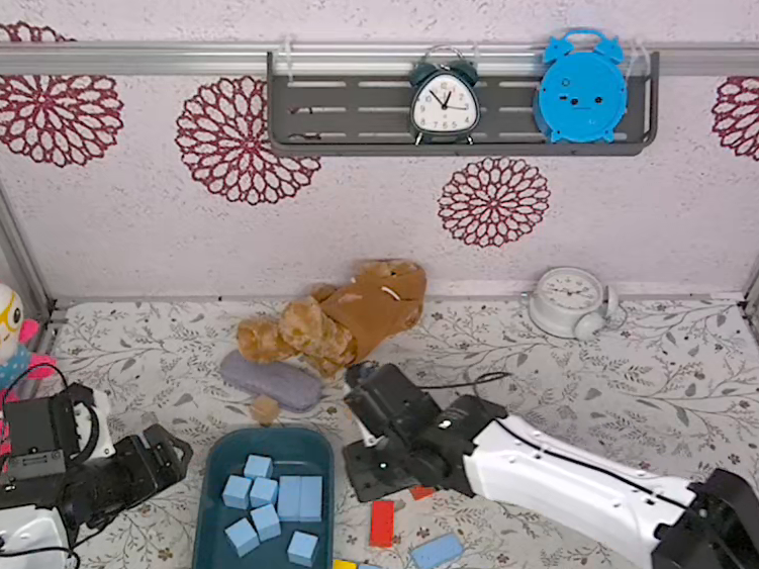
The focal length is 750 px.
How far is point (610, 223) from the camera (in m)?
1.18
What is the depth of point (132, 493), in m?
0.79
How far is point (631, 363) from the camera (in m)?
1.16
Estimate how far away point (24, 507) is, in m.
0.60
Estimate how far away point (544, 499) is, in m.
0.60
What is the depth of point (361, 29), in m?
0.94
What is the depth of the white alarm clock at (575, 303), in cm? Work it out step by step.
Real size ≈ 14.3 cm
Endpoints: (529, 303), (621, 303)
Size in the image = 621 − 529 = 92 px
Depth = focal length × real size / size in the image = 750 × 14.3 / 92 = 116.6 cm
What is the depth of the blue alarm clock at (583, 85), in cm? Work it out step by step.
Real size ≈ 10.9 cm
Endpoints: (537, 85), (629, 85)
Size in the image = 629 − 537 = 92 px
Depth = focal length × real size / size in the image = 750 × 10.9 / 92 = 88.9 cm
